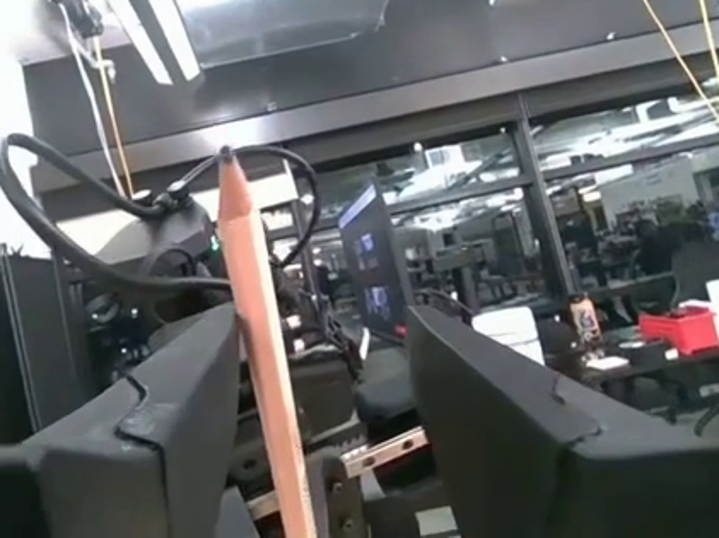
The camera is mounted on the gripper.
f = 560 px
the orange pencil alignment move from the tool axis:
Left: 18 millimetres, then up: 20 millimetres.
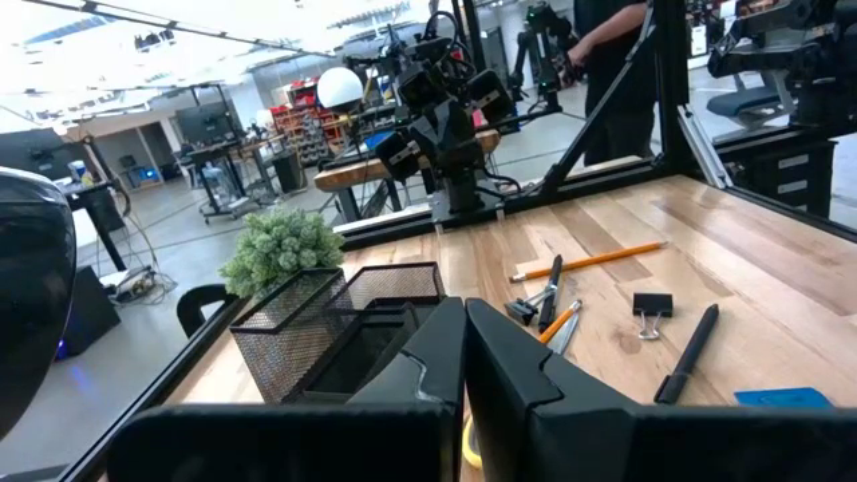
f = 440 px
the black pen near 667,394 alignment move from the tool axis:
Right: 153 millimetres, then down: 144 millimetres.
